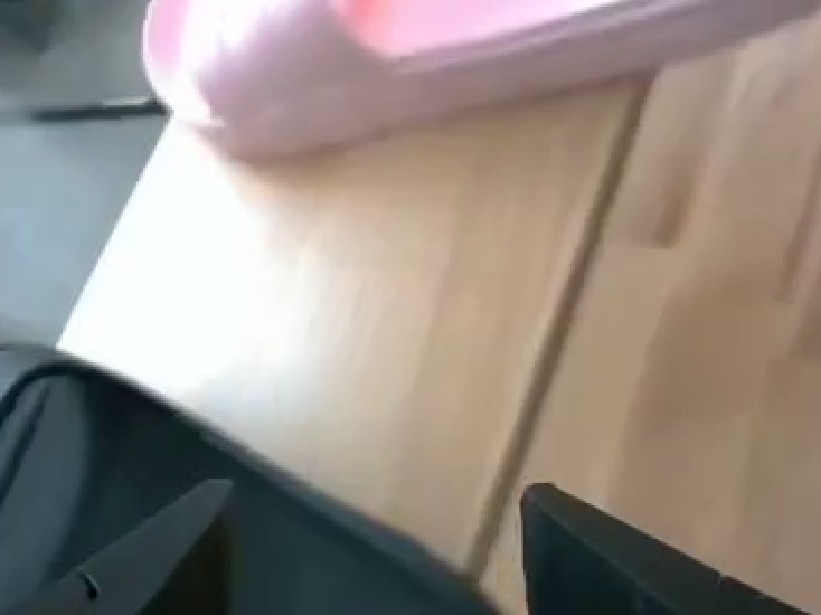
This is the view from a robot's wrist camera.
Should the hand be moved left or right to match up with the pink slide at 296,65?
left

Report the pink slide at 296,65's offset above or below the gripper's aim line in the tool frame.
7.3 cm up

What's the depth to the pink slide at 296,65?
around 21.2 cm

